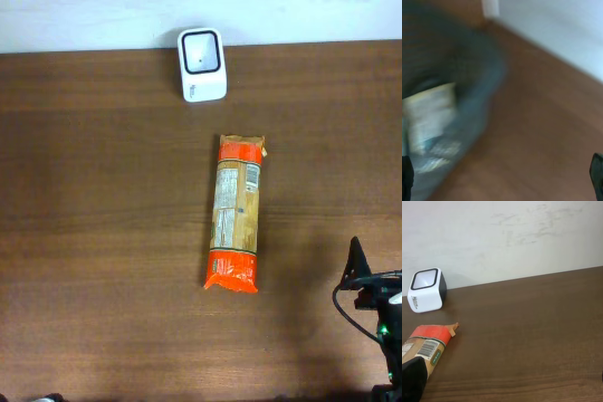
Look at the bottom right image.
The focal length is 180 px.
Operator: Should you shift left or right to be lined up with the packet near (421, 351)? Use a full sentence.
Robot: From the hand's current position, the packet near (421, 351) is to the left.
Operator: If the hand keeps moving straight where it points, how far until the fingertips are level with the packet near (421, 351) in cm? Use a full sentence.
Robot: The forward offset of the packet near (421, 351) from the gripper's fingertips along the gripper's pointing direction is 18.2 cm.
